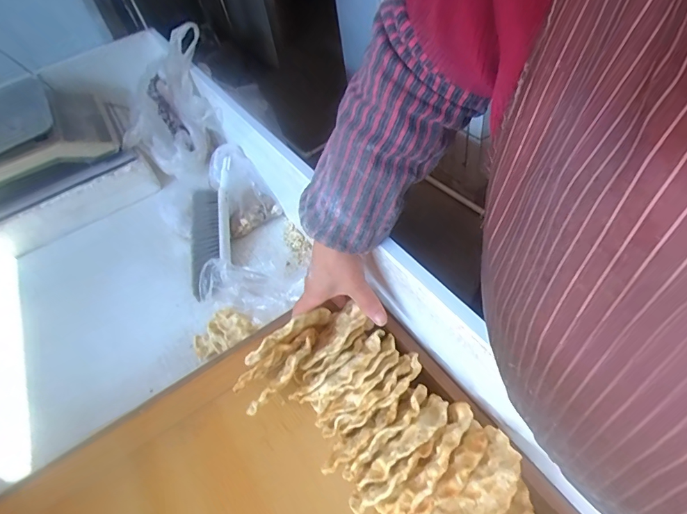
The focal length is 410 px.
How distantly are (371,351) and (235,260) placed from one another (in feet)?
1.279

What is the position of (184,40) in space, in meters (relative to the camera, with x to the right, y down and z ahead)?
(-0.333, -0.454, 0.861)

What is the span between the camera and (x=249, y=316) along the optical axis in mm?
645

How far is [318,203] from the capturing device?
438 millimetres

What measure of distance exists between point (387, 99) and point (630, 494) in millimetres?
332

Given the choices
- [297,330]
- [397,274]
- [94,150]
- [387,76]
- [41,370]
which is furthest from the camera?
[94,150]

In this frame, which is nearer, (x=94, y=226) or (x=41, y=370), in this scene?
(x=41, y=370)

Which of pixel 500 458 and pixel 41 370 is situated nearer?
pixel 500 458

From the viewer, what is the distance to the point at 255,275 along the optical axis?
0.651m

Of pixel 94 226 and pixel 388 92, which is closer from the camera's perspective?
pixel 388 92

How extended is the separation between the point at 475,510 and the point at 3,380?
0.808 metres

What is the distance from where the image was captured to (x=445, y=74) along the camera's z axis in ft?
1.149

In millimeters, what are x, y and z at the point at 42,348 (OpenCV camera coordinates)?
(-465, 141, 635)

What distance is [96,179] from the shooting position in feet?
2.884

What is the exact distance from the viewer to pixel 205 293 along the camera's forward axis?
0.677m

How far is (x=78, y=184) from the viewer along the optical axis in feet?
2.842

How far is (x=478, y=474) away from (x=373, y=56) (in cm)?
40.0

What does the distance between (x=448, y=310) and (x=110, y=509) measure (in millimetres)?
488

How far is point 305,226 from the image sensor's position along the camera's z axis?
0.442m

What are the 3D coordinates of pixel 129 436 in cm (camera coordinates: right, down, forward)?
(-29.0, 24.4, 55.8)

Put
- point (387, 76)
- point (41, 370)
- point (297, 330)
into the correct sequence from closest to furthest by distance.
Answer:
1. point (387, 76)
2. point (297, 330)
3. point (41, 370)

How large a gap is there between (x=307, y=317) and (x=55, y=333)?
0.445 meters

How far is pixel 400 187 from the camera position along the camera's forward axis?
0.419 metres
